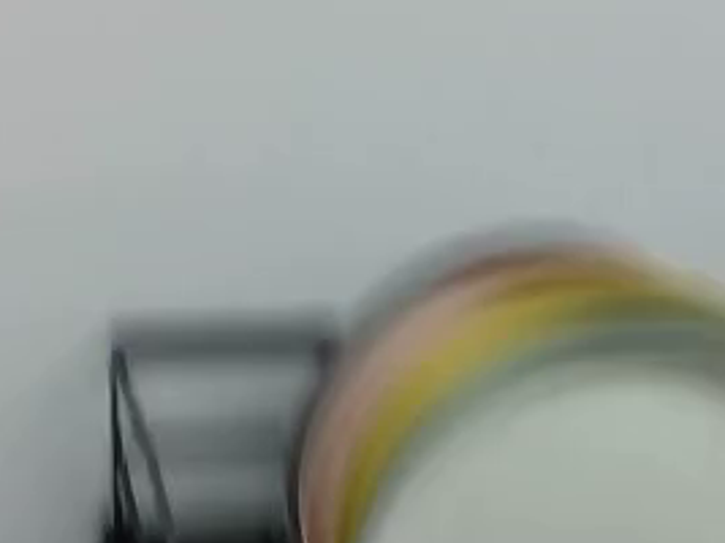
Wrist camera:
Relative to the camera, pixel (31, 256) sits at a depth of 25.7 in.
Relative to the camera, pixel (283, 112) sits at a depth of 25.7 in.
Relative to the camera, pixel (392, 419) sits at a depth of 22.5 in.
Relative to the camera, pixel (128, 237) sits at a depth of 25.9 in.
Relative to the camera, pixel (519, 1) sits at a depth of 25.9 in.
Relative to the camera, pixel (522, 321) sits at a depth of 22.6 in.
